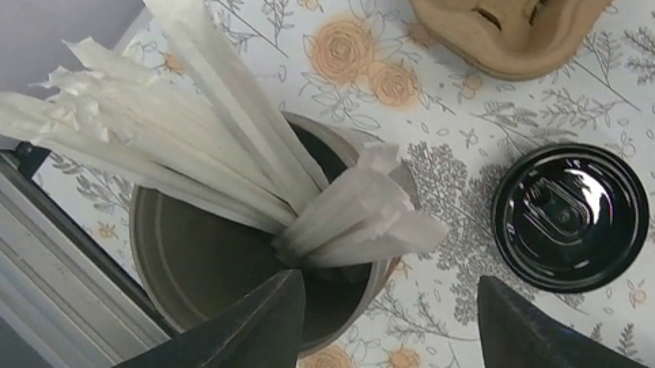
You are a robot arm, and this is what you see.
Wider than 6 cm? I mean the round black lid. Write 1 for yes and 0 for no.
1

